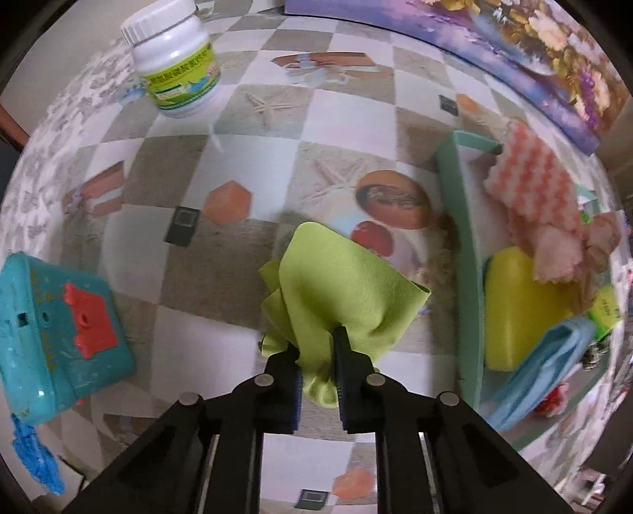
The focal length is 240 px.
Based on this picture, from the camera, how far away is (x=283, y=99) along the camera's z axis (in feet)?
0.497

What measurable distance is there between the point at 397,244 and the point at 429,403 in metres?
0.095

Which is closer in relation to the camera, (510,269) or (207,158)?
(510,269)

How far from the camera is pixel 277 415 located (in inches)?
2.65

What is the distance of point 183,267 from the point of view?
130 mm

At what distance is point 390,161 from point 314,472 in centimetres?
21.2

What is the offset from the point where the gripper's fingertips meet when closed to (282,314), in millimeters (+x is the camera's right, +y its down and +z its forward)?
(-15, -14, -17)

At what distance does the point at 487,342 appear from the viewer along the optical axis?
0.119 meters

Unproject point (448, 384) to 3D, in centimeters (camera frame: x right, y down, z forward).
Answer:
(8.7, 7.4, 12.9)

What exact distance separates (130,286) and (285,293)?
0.356 feet

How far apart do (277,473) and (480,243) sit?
0.672 feet

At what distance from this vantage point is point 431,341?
0.132 metres

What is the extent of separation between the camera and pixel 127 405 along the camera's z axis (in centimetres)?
11.3

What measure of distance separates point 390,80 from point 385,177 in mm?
116

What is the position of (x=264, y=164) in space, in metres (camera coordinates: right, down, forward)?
(-0.033, -0.069, 0.142)

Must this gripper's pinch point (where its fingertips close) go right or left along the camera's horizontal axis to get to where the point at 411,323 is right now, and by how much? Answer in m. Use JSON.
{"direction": "right", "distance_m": 0.057}

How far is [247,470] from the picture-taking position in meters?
0.043

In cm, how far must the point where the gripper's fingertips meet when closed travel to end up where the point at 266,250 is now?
5.4

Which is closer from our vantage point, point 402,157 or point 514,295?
point 514,295

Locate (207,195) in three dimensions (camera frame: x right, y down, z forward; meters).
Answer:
(-0.068, -0.048, 0.137)

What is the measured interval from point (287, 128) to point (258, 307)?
121mm

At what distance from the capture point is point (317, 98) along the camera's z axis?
15.3 cm

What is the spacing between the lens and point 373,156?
14.7 cm

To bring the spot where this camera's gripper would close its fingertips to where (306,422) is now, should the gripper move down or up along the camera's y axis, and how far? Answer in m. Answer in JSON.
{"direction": "down", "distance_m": 0.052}

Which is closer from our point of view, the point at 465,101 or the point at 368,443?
the point at 368,443

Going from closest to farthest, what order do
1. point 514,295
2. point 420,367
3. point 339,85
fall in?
point 514,295, point 420,367, point 339,85

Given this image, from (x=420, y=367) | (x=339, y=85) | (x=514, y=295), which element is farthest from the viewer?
(x=339, y=85)
